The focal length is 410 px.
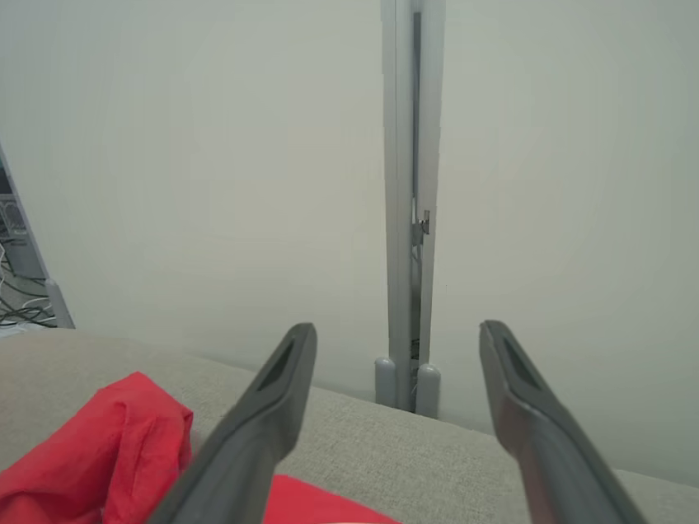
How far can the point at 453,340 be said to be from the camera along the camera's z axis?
0.60m

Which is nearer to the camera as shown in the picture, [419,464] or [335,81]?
[419,464]

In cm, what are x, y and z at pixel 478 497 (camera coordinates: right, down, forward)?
(9.9, 18.2, 30.3)

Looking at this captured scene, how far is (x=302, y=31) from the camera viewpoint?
1.766 feet

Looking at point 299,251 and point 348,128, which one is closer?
point 348,128

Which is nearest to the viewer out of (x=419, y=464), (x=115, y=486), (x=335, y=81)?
(x=115, y=486)

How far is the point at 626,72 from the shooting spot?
389 mm

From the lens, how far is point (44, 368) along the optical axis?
497 mm

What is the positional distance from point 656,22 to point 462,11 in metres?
0.20

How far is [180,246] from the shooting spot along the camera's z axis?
0.80m

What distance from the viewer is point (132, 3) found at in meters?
0.65

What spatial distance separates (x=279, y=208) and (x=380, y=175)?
18.6 centimetres

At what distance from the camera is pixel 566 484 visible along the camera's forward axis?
61 mm

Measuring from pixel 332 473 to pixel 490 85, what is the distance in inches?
17.16

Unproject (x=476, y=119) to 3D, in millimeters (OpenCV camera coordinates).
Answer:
(153, -174, 479)

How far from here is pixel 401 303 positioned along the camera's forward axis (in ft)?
2.06

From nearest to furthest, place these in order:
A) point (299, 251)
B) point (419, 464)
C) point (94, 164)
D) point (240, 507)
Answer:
point (240, 507), point (419, 464), point (299, 251), point (94, 164)

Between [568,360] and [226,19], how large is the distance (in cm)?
67.1

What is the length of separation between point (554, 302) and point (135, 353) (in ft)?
1.75

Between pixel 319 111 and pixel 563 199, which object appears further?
pixel 319 111

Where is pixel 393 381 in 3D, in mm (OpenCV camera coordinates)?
(75, 202, 680)

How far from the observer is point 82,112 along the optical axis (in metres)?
0.79

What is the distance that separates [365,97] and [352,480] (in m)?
0.44
